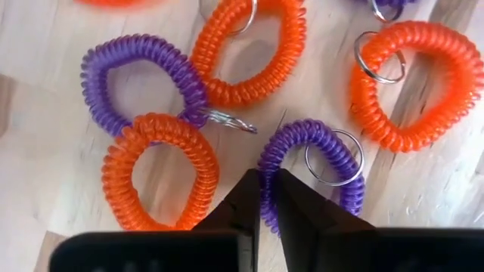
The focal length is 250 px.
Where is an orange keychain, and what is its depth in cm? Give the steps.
Location: (156, 128)
Endpoints: (102, 171), (218, 171)
Apparent size = 218 - 102 = 116 px
Real size: about 4.1 cm
Depth = focal length * real size / apparent size = 250 * 4.1 / 116 = 8.8 cm
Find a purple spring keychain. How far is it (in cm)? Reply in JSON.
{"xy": [306, 132], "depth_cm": 8.9}
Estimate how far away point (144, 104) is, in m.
0.094
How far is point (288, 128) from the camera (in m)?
0.091
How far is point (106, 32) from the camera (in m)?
0.090
